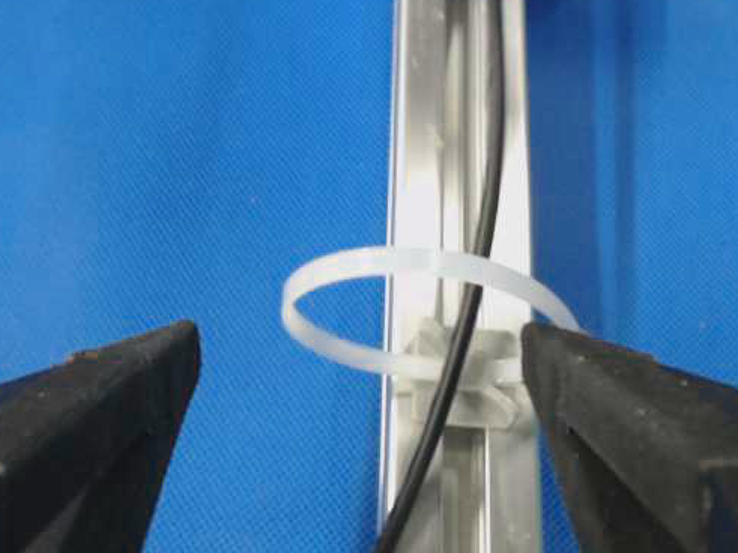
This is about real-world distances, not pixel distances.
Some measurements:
The spot at (576, 444) is how far from the spot at (480, 155)? Tell me briefly. approx 10.1 cm
Between the spot at (522, 505) and the spot at (480, 155), which is nearer the lens? Tell me briefly. Going with the spot at (522, 505).
depth from camera for the spot at (390, 535)
Tell me briefly. Around 17.8 cm.
How far does the camera sit from the spot at (576, 444)? Tell me briefly. About 12.8 cm from the camera.
